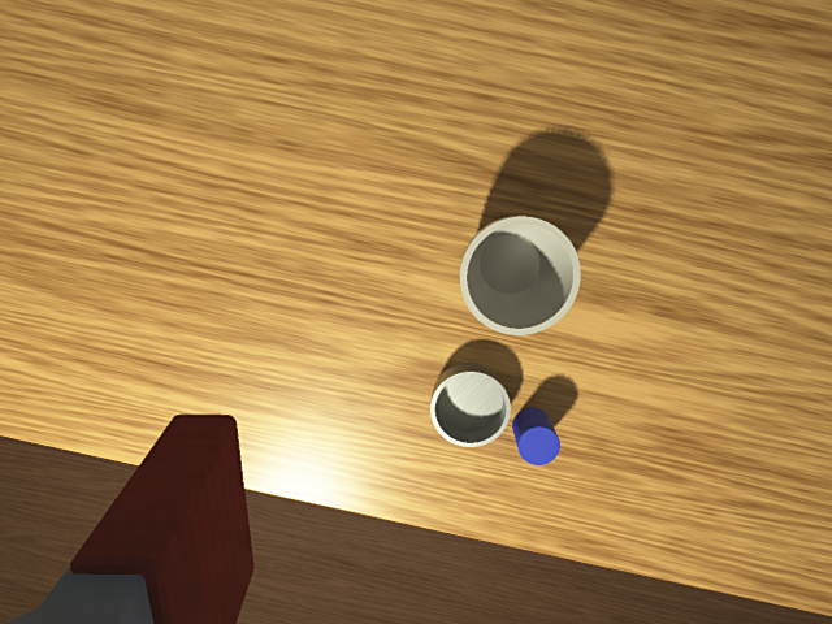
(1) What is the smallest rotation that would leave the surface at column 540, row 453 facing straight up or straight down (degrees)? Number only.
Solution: 0
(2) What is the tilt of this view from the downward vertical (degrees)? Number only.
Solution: 13
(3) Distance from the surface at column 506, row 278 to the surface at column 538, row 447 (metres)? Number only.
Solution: 0.11
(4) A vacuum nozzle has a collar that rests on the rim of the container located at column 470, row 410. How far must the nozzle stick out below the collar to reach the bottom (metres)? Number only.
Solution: 0.02
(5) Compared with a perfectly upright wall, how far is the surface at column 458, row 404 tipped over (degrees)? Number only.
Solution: 90
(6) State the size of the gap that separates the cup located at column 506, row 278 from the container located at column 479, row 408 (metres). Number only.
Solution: 0.04
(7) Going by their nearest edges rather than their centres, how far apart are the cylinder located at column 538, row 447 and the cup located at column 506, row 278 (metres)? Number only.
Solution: 0.07
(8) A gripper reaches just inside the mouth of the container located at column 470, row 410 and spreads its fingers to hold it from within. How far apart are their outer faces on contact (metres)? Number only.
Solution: 0.05
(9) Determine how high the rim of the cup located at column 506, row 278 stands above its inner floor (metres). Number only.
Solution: 0.05
